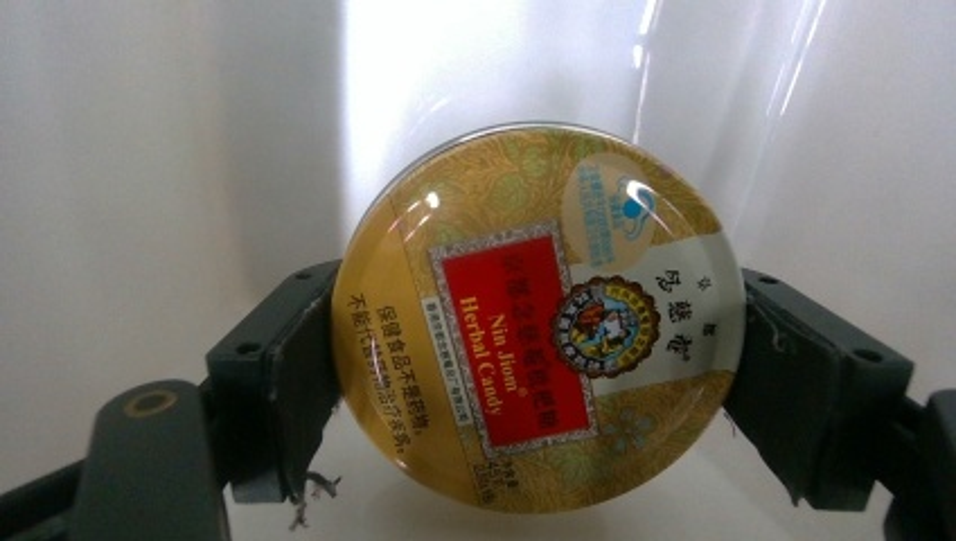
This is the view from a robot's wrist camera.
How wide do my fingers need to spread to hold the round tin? ~6.7 centimetres.
